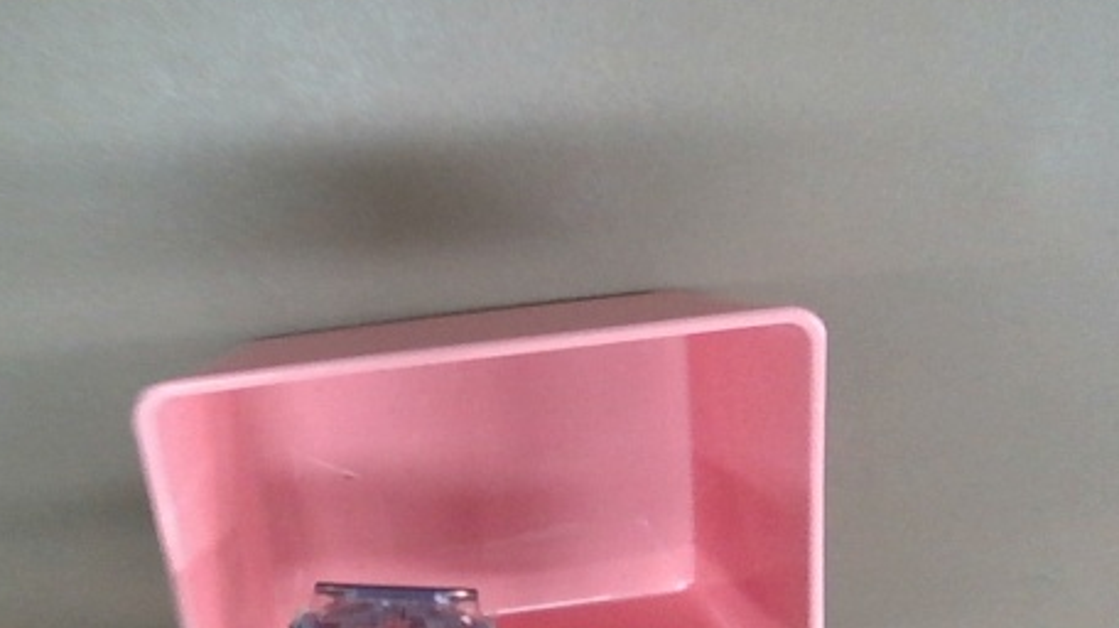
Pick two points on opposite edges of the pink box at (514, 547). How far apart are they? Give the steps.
Actual size ≈ 14.5 cm
Edge pixels: (174, 583), (821, 515)
Size in the image = √((821 - 174)² + (583 - 515)²) = 651 px
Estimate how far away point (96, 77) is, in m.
0.243
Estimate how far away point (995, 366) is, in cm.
28.2
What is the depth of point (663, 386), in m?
0.274
